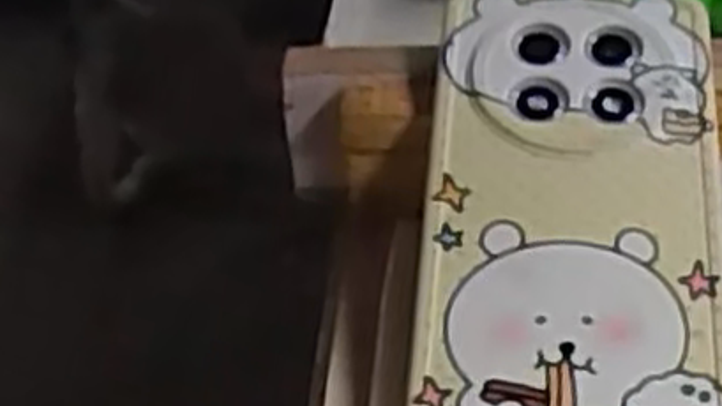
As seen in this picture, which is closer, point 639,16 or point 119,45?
point 639,16

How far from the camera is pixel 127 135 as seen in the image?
1648 mm

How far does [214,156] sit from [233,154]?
0.045m

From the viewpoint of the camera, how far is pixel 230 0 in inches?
60.63

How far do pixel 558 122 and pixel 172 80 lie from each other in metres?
1.280

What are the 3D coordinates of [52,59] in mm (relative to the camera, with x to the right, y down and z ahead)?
(-525, -246, 2175)

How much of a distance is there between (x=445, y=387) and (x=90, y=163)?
1.464m

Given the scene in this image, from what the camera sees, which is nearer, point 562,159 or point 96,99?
point 562,159

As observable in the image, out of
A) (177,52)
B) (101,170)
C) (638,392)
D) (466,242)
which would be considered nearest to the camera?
(638,392)

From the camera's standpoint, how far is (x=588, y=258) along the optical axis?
0.972 ft

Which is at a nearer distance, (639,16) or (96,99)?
(639,16)

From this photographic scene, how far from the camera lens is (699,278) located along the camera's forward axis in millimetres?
288

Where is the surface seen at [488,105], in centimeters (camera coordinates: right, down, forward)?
(3.5, -2.7, 32.8)

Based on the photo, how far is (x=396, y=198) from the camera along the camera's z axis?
0.356 m

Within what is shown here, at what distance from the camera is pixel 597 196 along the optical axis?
12.01 inches

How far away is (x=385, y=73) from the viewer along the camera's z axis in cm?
36.0

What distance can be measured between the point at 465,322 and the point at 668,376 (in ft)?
0.163

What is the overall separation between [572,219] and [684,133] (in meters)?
0.042

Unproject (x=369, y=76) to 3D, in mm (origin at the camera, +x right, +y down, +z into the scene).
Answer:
(3, -37, 359)

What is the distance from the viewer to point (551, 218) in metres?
0.302

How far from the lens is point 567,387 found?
0.275m

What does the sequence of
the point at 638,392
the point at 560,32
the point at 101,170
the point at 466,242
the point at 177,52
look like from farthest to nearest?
the point at 101,170 → the point at 177,52 → the point at 560,32 → the point at 466,242 → the point at 638,392
